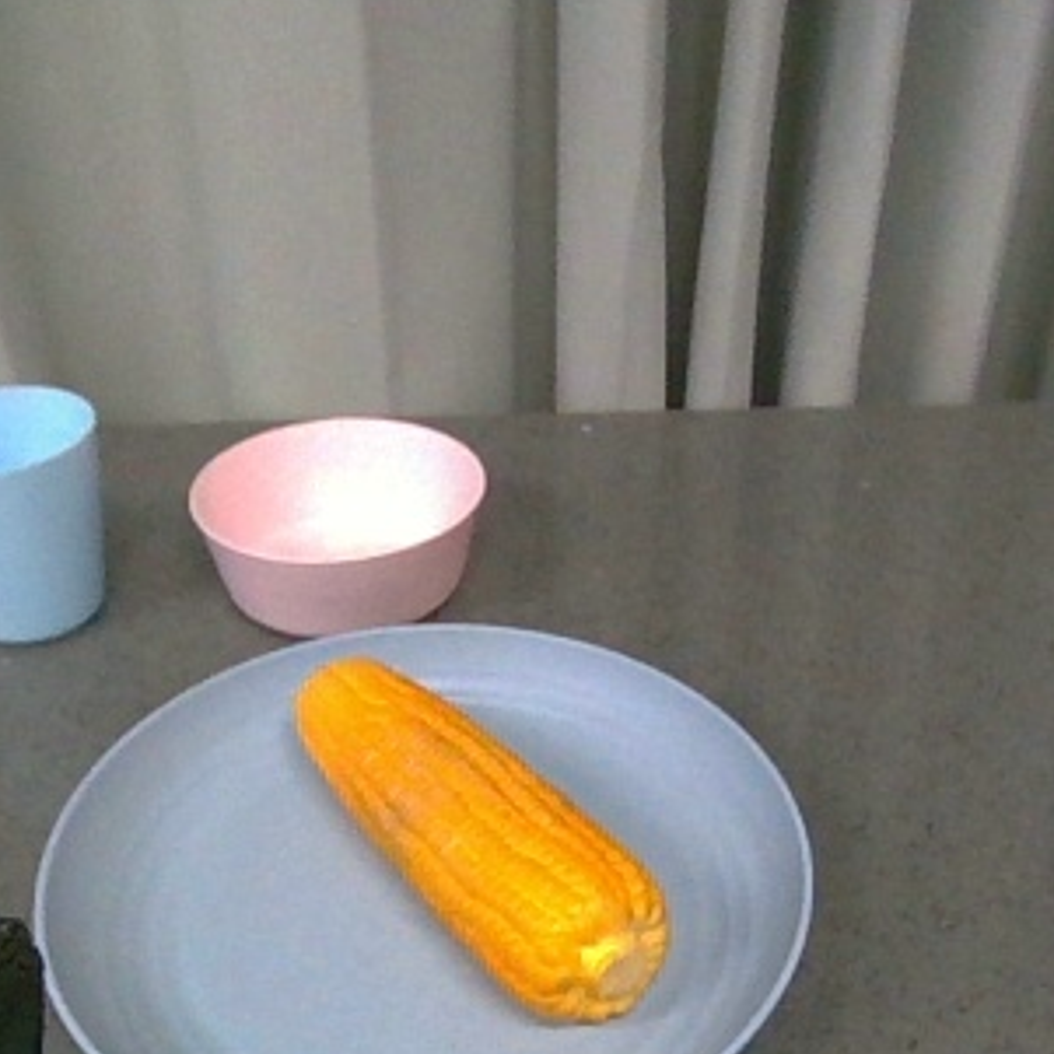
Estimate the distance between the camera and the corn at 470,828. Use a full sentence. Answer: Seen from the camera, the corn at 470,828 lies at a depth of 39.2 centimeters.
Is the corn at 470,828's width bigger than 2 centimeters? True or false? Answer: true
